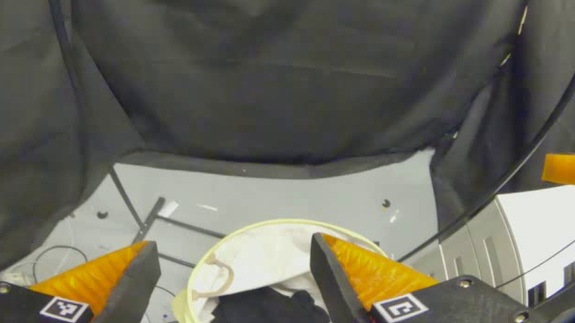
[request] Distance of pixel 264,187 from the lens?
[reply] 123.6 cm
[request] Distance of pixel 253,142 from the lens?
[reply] 115.1 cm
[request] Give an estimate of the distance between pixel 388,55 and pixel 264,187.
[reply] 75.5 cm
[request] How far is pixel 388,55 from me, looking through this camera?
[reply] 78.9 cm
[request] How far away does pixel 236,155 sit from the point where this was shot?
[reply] 122.1 cm
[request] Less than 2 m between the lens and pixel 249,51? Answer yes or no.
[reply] yes
